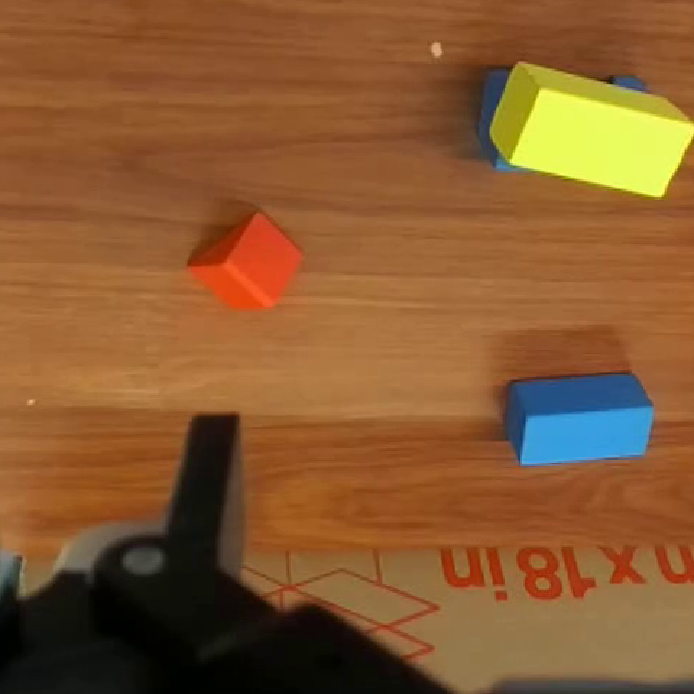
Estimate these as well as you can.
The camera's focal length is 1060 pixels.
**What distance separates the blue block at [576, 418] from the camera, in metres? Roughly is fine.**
0.49 m.

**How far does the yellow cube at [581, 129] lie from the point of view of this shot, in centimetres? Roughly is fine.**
37 cm.

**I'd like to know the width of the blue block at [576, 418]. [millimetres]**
39 mm.

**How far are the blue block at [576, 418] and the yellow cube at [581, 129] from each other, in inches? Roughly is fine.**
7 in.

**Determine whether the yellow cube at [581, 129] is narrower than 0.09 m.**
Yes.

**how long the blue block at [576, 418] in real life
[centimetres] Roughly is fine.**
7 cm.

